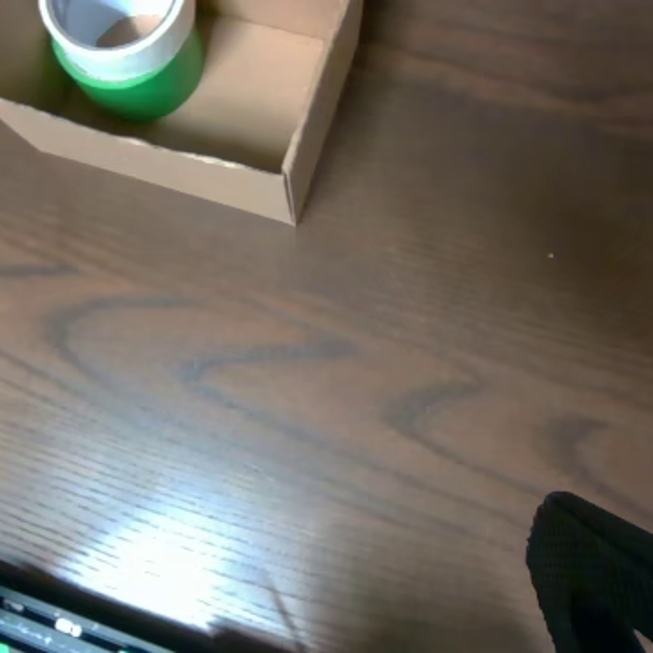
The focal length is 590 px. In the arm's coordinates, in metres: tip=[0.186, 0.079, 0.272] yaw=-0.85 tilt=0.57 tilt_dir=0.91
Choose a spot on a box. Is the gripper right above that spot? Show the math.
Box: at (282, 46)
Where the gripper would land: (302, 436)
Gap right in the picture ≈ -0.012 m
Gap up in the picture ≈ 0.264 m
Picture right, in the arm's axes = (cos(yaw), sin(yaw)) = (cos(-0.85), sin(-0.85)) = (0.660, -0.751)
Picture up, in the arm's axes = (-sin(yaw), cos(yaw)) = (0.751, 0.660)
Move = gap right × picture right + gap up × picture up = -0.012 × (0.660, -0.751) + 0.264 × (0.751, 0.660) = (0.190, 0.183) m
New position = tip + move = (0.186, 0.079) + (0.190, 0.183) = (0.376, 0.262) m
Distance to move = √(0.190² + 0.183²) = 0.264 m
Lined up (within 0.02 m)? 0.264 ≥ 0.02, so no
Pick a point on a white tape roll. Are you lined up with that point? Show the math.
White tape roll: at (113, 64)
Where the gripper would land: (302, 436)
Gap right in the picture ≈ -0.096 m
Gap up in the picture ≈ 0.199 m
Picture right, in the arm's axes = (cos(yaw), sin(yaw)) = (cos(-0.85), sin(-0.85)) = (0.660, -0.751)
Picture up, in the arm's axes = (-sin(yaw), cos(yaw)) = (0.751, 0.660)
Move = gap right × picture right + gap up × picture up = -0.096 × (0.660, -0.751) + 0.199 × (0.751, 0.660) = (0.086, 0.203) m
New position = tip + move = (0.186, 0.079) + (0.086, 0.203) = (0.272, 0.282) m
Distance to move = √(0.086² + 0.203²) = 0.220 m
Lined up (within 0.02 m)? 0.220 ≥ 0.02, so no
